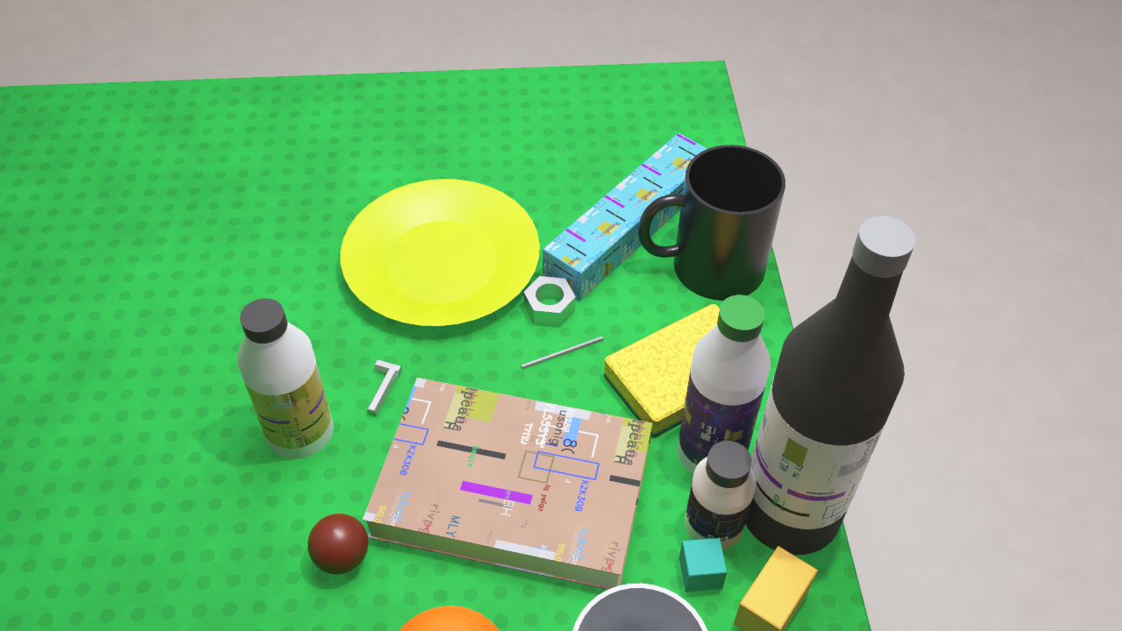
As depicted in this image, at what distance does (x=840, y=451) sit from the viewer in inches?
26.92

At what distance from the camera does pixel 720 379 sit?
0.739 metres

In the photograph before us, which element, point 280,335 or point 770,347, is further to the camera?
point 770,347

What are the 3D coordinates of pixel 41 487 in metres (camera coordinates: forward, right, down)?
(0.825, -0.396, 0.131)

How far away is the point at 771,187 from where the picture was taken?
0.917 m

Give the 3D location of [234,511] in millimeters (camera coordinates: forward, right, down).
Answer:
(814, -245, 147)

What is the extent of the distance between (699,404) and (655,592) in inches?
5.56

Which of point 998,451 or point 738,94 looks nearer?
point 998,451

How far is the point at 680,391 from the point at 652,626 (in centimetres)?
19.4

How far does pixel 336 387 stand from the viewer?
2.905ft

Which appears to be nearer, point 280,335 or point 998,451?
point 280,335

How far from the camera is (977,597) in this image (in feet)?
5.175

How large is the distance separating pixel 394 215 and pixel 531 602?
1.290 feet

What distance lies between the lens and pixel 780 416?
692mm

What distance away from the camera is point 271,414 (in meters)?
0.796

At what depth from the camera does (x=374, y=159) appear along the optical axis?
3.467ft

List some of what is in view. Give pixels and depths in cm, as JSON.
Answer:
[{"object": "ball", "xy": [337, 543], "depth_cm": 75.3}, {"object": "plate", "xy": [439, 252], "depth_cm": 97.4}]

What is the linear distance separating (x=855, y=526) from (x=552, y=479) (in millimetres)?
982
